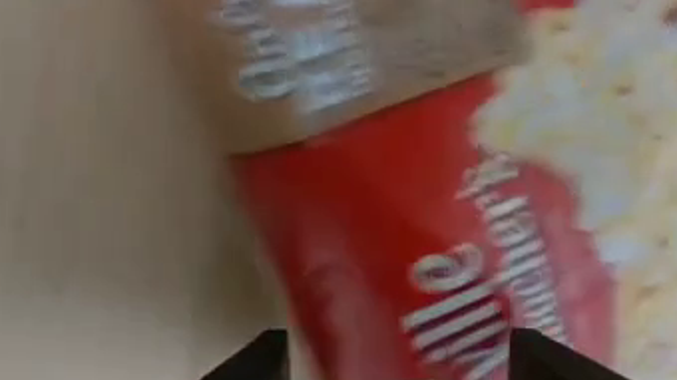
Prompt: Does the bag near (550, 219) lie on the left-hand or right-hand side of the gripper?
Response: Right

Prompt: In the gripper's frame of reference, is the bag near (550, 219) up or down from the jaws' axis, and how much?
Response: 1.9 cm up

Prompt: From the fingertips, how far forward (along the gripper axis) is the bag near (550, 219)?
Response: 1.3 cm

